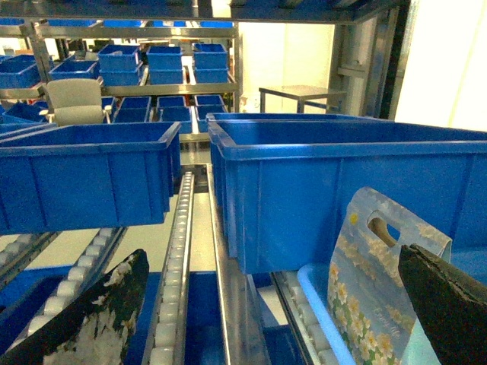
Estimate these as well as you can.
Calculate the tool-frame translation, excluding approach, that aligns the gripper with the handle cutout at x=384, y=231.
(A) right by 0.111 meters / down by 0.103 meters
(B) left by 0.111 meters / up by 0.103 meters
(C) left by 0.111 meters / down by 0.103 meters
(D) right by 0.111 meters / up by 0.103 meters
A

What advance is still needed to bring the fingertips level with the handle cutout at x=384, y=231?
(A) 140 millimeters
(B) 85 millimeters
A

